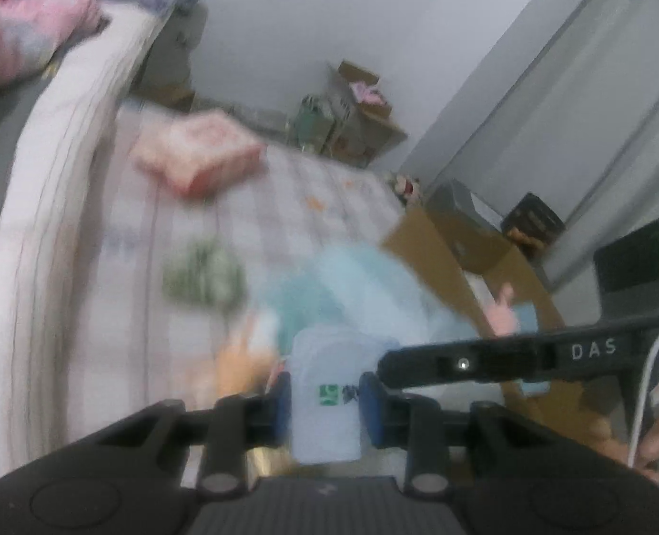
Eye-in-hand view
At what distance from the camera does point <86, 136> appear (inches)? Answer: Around 11.9 inches.
Give me the range from the camera to point <514, 34>. (Unit: inches) Answer: It's roughly 49.0 inches from the lens.
Which of point <253, 519> or point <501, 251> is the shorter distance from the camera? Answer: Point <253, 519>, I think.
